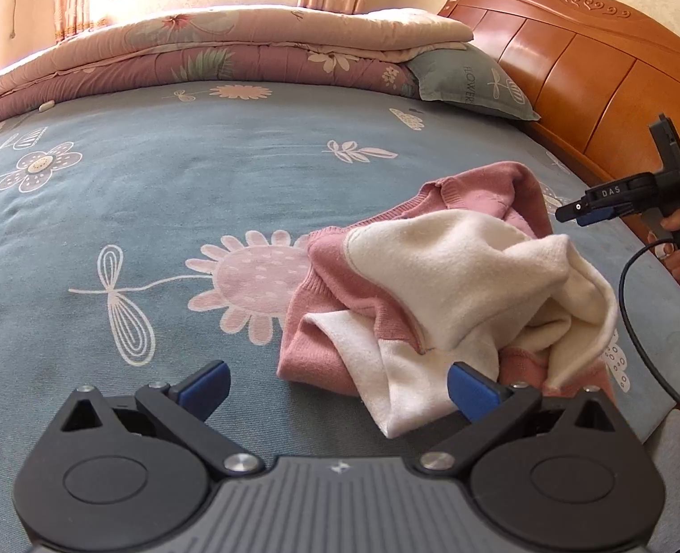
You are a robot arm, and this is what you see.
The distance from the camera to pixel (346, 6) is 180.1cm.
The distance from the camera to pixel (177, 262) is 28.1cm.
The distance from the camera to pixel (243, 103) is 62.0cm.
The distance from the camera to pixel (327, 308) is 26.9cm.
The distance from the camera to pixel (285, 103) is 65.8cm.
The distance from the camera to pixel (273, 54) is 75.9cm.
